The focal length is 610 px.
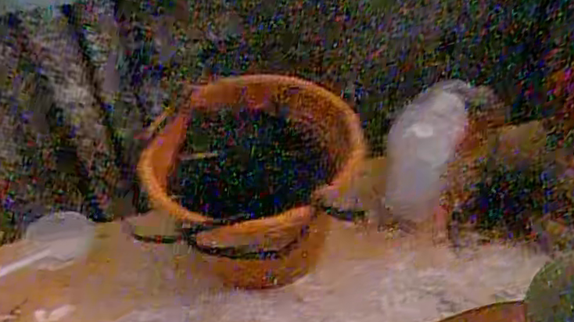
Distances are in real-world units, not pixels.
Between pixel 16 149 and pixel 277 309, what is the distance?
1.314 feet

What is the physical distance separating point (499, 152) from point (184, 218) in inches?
18.93

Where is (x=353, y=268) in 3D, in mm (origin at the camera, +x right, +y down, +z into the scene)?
(97, 157, 899)

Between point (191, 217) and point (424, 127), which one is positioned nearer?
point (191, 217)

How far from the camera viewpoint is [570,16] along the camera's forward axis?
2.670 feet

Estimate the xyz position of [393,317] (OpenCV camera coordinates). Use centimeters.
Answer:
(14.7, 21.6, 84.7)

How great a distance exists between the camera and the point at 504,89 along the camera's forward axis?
865 millimetres

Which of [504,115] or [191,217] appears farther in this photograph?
[504,115]

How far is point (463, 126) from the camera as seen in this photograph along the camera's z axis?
2.896 feet

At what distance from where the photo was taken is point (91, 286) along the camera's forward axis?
896 millimetres

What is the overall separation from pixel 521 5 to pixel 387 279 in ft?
1.363

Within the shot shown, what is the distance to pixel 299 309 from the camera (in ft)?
2.807

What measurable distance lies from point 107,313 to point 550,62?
71.0 centimetres

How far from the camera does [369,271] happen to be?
0.899 m

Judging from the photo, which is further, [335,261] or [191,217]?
[335,261]

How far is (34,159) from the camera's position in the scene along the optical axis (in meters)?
0.784

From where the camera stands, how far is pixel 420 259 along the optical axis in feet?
2.999

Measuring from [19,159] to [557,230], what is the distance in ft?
2.477

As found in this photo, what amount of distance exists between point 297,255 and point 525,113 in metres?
0.390

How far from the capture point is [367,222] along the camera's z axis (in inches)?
36.38

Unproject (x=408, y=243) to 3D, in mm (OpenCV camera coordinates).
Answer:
(183, 124, 927)
